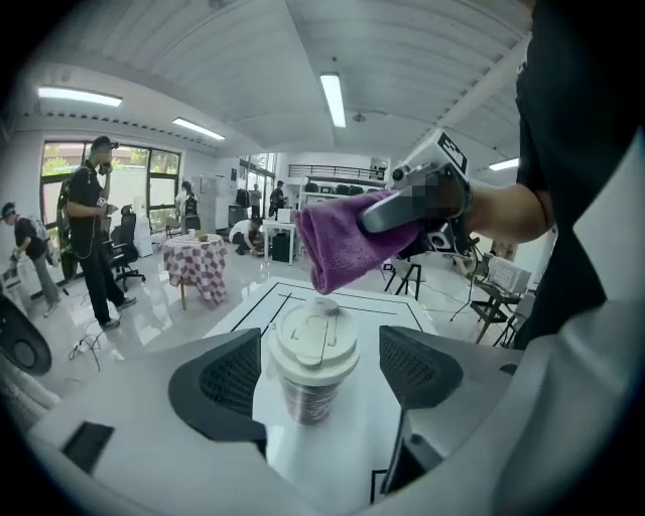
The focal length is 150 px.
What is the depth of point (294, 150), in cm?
359.5
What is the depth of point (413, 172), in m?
0.168
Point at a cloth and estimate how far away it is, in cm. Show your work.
Pixel: (344, 253)
Endpoints: (338, 200), (372, 268)
Apparent size = √((372 - 338)² + (268 - 200)²) = 76 px
Real size ≈ 7.3 cm
Distance = focal length · real size / apparent size = 150 · 7.3 / 76 = 14.4 cm
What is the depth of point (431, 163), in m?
0.149
